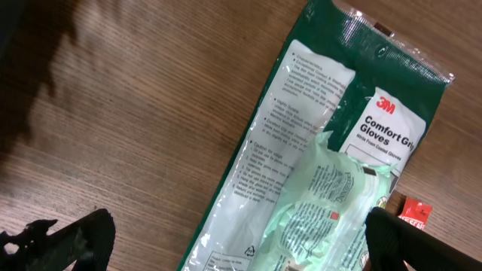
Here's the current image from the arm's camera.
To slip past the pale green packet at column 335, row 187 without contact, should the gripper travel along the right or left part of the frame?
Left
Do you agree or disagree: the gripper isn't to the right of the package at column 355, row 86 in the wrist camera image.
Agree
